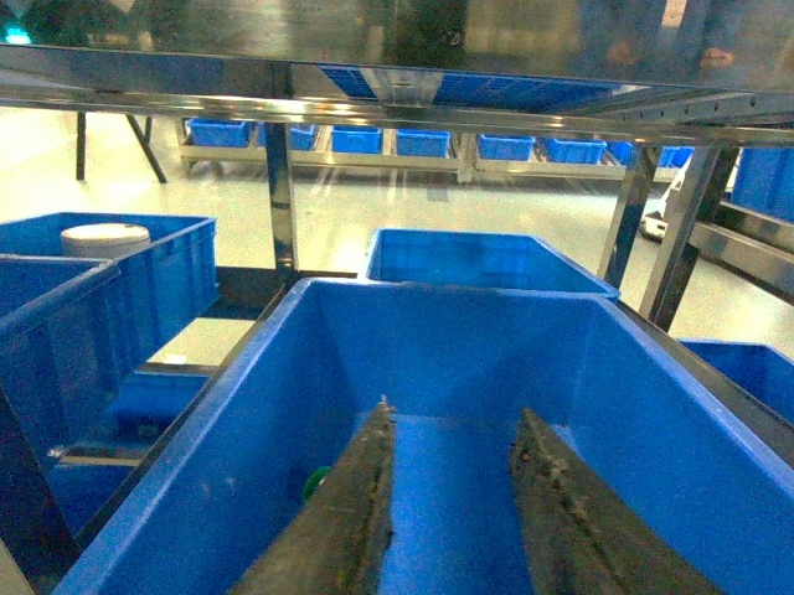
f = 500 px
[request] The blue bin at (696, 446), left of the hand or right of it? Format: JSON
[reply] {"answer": "right"}
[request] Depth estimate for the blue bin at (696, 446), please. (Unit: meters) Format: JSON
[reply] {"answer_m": 0.349}
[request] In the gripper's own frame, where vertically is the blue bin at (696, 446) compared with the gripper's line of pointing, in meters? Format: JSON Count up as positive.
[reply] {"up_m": -0.191}
